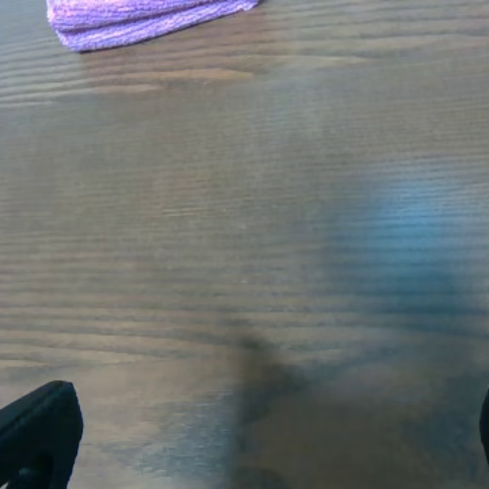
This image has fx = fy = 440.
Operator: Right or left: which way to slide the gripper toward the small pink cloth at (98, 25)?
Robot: left
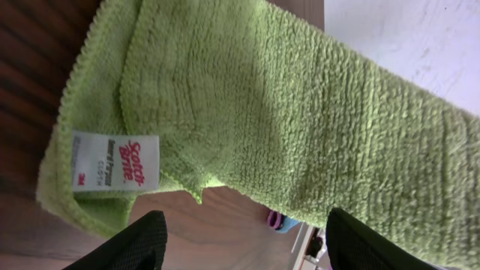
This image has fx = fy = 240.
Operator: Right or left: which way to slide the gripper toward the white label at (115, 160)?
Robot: left
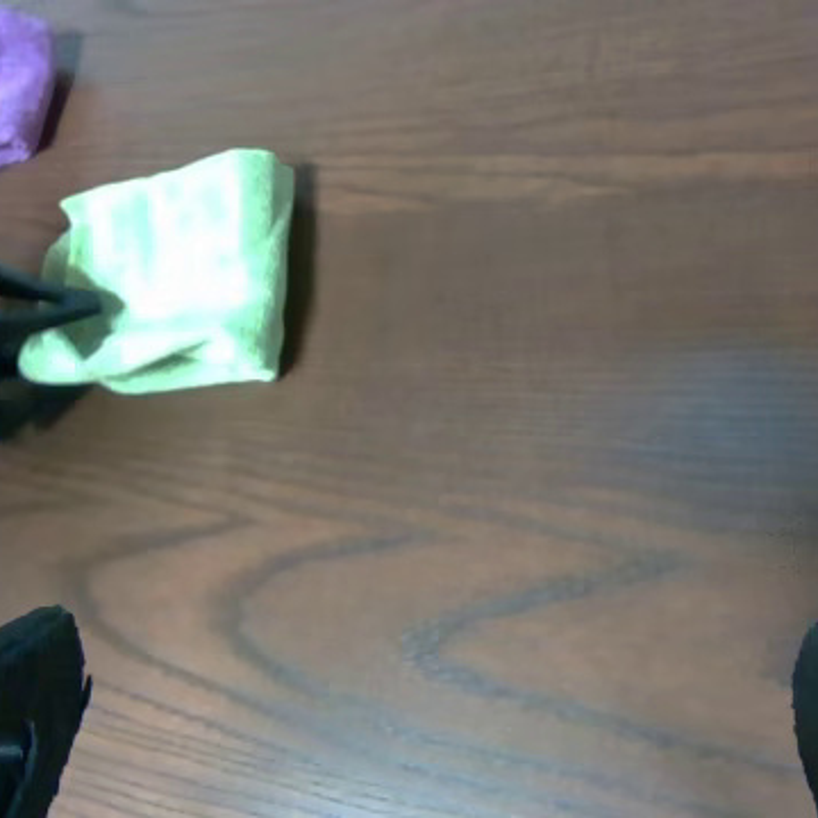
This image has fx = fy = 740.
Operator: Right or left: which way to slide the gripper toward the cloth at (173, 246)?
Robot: left
